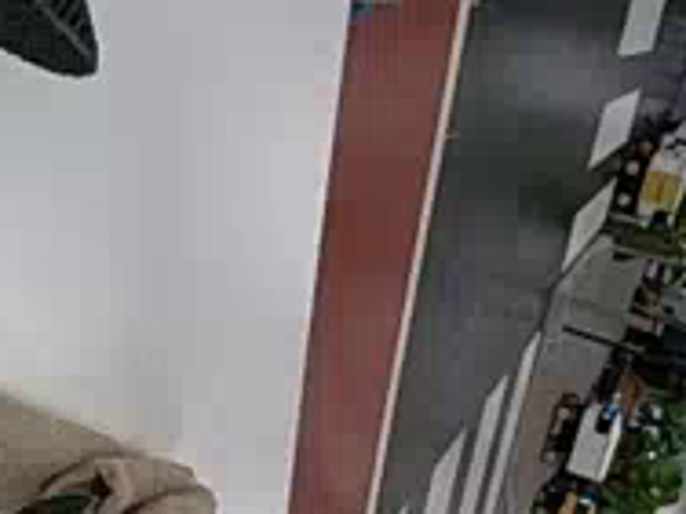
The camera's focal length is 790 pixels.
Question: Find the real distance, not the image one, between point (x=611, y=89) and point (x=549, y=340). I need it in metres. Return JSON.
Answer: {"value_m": 2.09}

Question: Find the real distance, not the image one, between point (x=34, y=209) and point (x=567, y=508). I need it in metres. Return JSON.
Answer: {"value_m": 8.55}

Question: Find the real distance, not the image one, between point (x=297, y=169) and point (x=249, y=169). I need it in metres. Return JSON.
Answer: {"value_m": 0.05}

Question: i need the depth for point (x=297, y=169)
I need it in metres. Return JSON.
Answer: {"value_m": 0.50}

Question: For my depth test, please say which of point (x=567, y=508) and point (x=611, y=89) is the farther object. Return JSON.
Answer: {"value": "point (x=567, y=508)"}

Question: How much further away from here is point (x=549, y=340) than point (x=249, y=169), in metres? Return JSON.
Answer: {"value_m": 6.01}

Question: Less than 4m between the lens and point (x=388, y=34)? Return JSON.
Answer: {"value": true}

